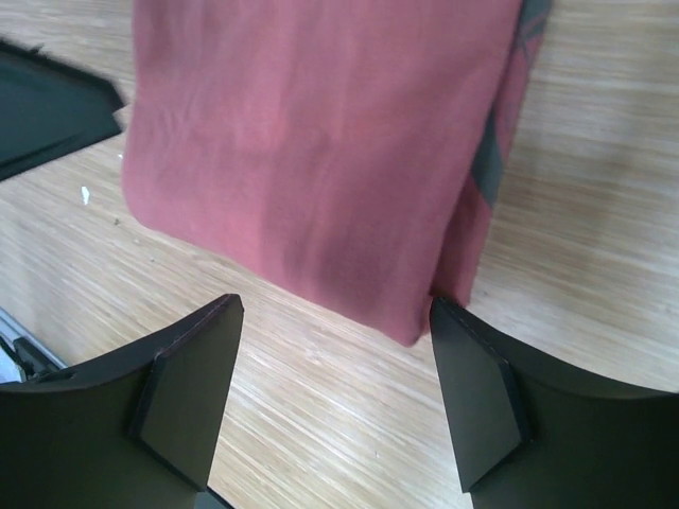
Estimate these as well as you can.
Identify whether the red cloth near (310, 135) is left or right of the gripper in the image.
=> Left.
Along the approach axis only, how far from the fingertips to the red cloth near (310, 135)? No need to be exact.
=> 3 inches.
